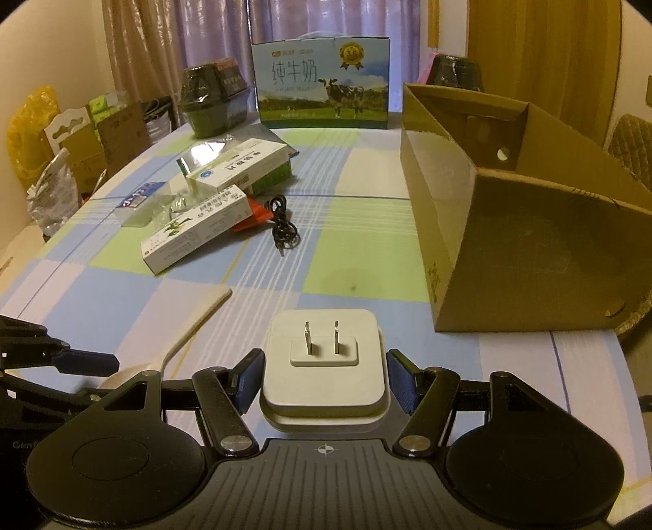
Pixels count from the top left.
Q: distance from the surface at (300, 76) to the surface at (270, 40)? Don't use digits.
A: One thousand thirty-nine millimetres.
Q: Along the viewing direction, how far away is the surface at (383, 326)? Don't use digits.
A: Two hundred thirty-one millimetres.
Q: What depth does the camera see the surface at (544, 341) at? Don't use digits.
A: Two hundred four millimetres.
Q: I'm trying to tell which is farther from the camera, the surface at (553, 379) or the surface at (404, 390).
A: The surface at (553, 379).
